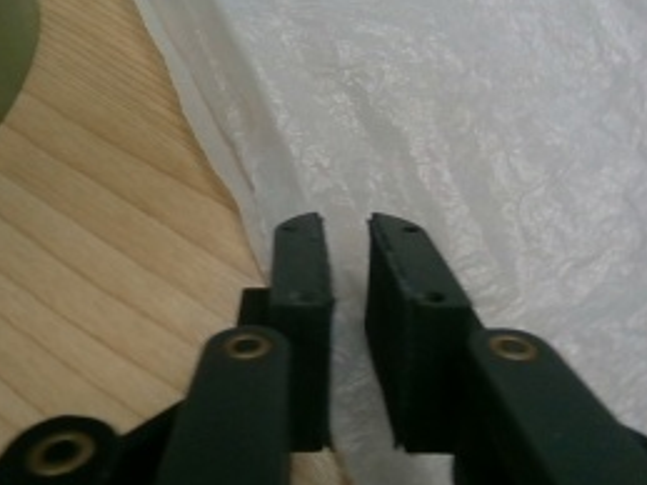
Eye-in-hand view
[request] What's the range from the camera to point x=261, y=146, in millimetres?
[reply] Roughly 131 mm.
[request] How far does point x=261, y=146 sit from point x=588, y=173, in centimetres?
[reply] Roughly 7.8 cm.
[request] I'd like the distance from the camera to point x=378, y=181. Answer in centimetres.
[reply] Looks like 12.5 cm.
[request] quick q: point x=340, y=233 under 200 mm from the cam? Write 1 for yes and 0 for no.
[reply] 1
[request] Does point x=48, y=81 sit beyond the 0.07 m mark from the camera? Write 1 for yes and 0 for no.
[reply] 1
